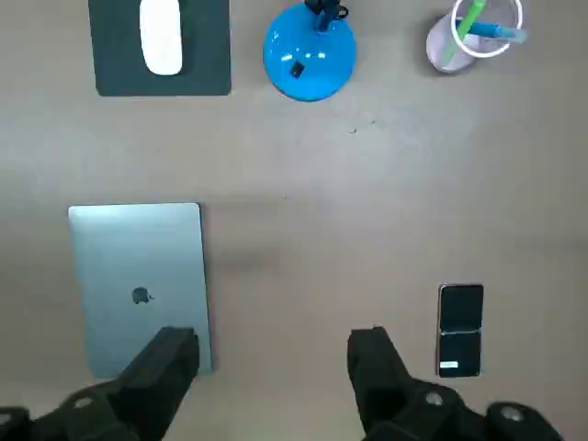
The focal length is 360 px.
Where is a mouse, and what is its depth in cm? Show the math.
Position in the image: (163, 36)
Endpoints: (140, 38), (181, 36)
Span in the image = √((181 − 140)² + (38 − 36)²) = 41 px
Physical span ≈ 5.9 cm
Distance = focal length × physical span ÷ span in the image = 360 × 5.9 ÷ 41 = 51.8 cm
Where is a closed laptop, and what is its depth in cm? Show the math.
Position in the image: (138, 285)
Endpoints: (81, 295), (207, 285)
Span in the image = √((207 − 81)² + (295 − 285)²) = 126 px
Physical span ≈ 21.7 cm
Distance = focal length × physical span ÷ span in the image = 360 × 21.7 ÷ 126 = 62.0 cm
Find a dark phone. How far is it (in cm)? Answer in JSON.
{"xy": [460, 330], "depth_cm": 61.0}
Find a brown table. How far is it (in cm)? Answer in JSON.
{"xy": [367, 201], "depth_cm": 57.5}
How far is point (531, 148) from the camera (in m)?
0.563
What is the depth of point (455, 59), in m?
0.500
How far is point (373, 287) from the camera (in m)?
0.599
